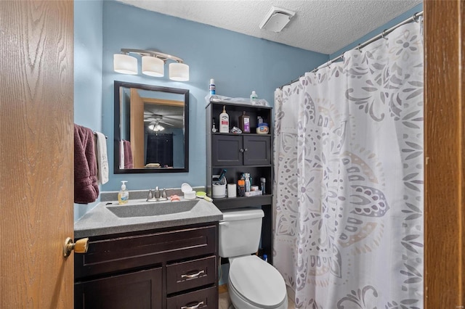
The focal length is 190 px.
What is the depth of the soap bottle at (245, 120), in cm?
182.3
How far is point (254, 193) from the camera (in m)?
1.84
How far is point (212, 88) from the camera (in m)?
1.74
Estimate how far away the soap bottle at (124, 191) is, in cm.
146.6
